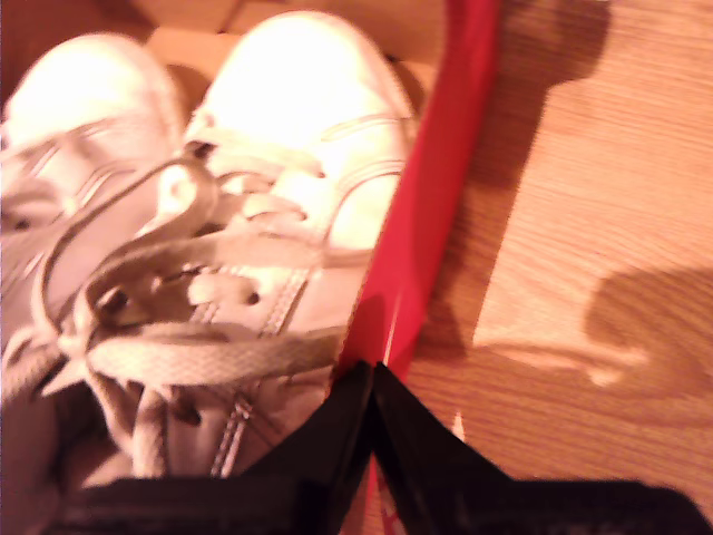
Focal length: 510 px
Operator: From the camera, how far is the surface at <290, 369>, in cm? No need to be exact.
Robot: 14
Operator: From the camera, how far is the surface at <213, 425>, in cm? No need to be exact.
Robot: 15
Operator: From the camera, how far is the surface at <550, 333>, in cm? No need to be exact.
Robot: 19
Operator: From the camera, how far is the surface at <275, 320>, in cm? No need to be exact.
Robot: 17
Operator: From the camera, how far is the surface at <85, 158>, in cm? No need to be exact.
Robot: 21
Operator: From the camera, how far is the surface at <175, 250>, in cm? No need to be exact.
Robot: 18
